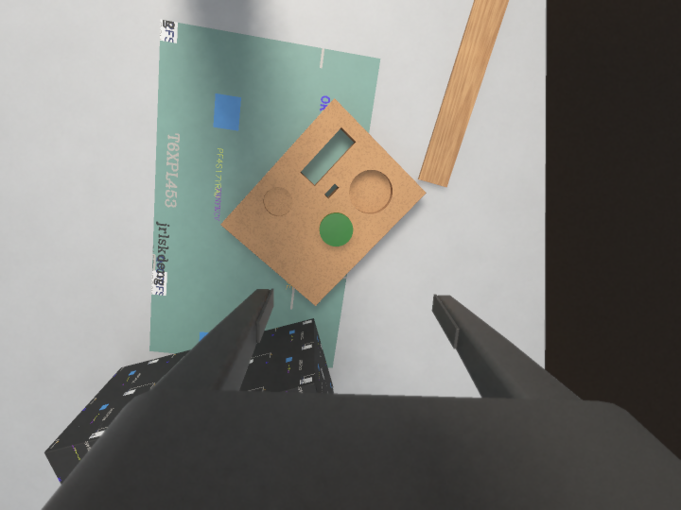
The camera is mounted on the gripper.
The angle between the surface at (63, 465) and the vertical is 90 deg.
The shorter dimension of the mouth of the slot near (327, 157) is 2.1 centimeters.
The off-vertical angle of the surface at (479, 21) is 90 deg.
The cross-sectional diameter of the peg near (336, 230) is 3.7 centimeters.
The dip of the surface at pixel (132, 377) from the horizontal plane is 90 deg.
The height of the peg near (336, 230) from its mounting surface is 0.7 centimeters.
